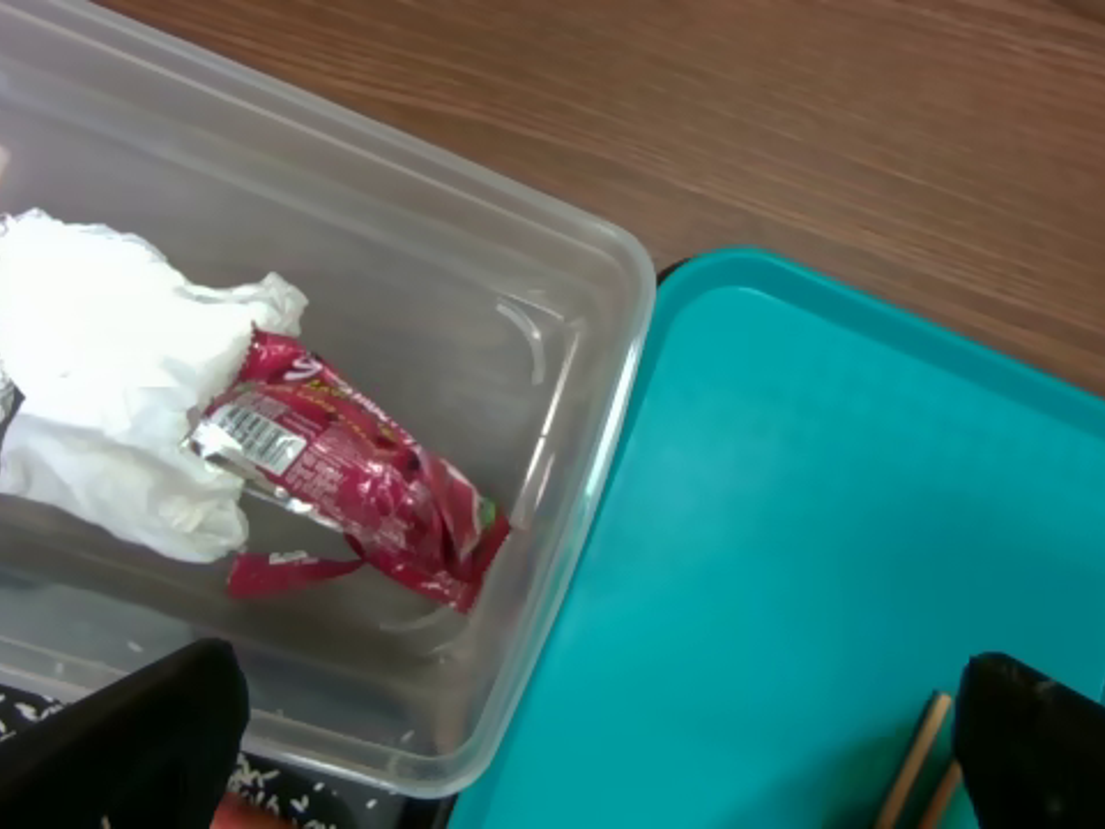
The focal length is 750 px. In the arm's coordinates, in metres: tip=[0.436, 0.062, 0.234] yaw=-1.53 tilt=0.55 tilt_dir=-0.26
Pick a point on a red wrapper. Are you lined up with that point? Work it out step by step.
Red wrapper: pixel (311, 434)
Going straight down, the gripper lands at: (505, 529)
Gap right in the picture: about -0.069 m
Gap up in the picture: about 0.038 m
Picture right, in the arm's axes = (cos(yaw), sin(yaw)) = (cos(-1.53), sin(-1.53)) = (0.041, -0.999)
Picture up, in the arm's axes = (-sin(yaw), cos(yaw)) = (0.999, 0.041)
Move = gap right * picture right + gap up * picture up = -0.069 * (0.041, -0.999) + 0.038 * (0.999, 0.041) = (0.035, 0.070) m
New position = tip + move = (0.436, 0.062) + (0.035, 0.070) = (0.471, 0.132) m
Length of the move = sqrt(0.035^2 + 0.070^2) = 0.078 m
Lined up (within 0.02 m)? 0.078 >= 0.02, so no
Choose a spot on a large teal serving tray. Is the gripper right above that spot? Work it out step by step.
Large teal serving tray: pixel (889, 507)
Going straight down, the gripper lands at: (505, 529)
Gap right in the picture: about 0.183 m
Gap up in the picture: about 0.009 m
Picture right, in the arm's axes = (cos(yaw), sin(yaw)) = (cos(-1.53), sin(-1.53)) = (0.041, -0.999)
Picture up, in the arm's axes = (-sin(yaw), cos(yaw)) = (0.999, 0.041)
Move = gap right * picture right + gap up * picture up = 0.183 * (0.041, -0.999) + 0.009 * (0.999, 0.041) = (0.016, -0.182) m
New position = tip + move = (0.436, 0.062) + (0.016, -0.182) = (0.452, -0.120) m
Length of the move = sqrt(0.016^2 + (-0.182)^2) = 0.183 m
Lined up (within 0.02 m)? 0.183 >= 0.02, so no
